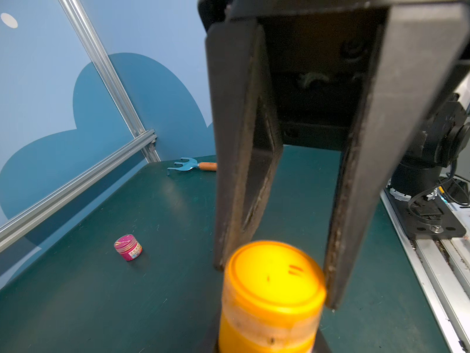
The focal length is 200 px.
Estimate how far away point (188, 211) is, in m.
0.436
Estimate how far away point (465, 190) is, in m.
0.322
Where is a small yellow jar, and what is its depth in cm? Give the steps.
Pixel: (273, 296)
Edge pixels: (222, 295), (323, 303)
Apparent span = √((323 - 222)² + (303 - 295)²) = 101 px
Actual span ≈ 3.2 cm
Distance from the camera = focal length × actual span / apparent span = 200 × 3.2 / 101 = 6.3 cm
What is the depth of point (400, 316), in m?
0.219
